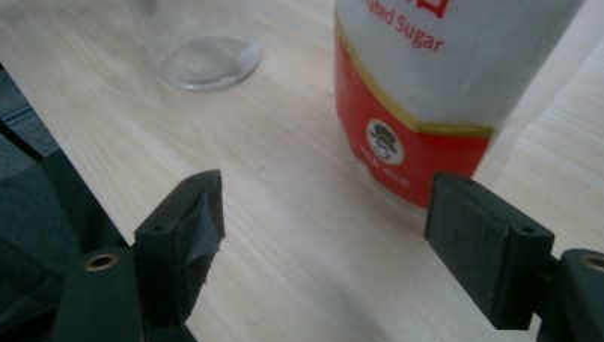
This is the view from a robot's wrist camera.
- From where this photo was taken, how far away is point [595, 104], in metres?
- 0.204m
- Tell me how far into the scene point [354, 198] sits, measured from the camera. [metres]
- 0.172m
- Please tell me the depth of point [442, 30] as seen from the camera. [metres]
- 0.096m
- Need to know the nearer one: point [392, 256] or point [568, 264].
- point [568, 264]
- Could you estimate how far point [380, 130] is from the camera, in metres?
- 0.142m
- Tell me the distance from the viewpoint to point [377, 97]. [metres]
- 0.134m
- Could you work out the distance between point [377, 97] and point [380, 130], in metres?
- 0.016m
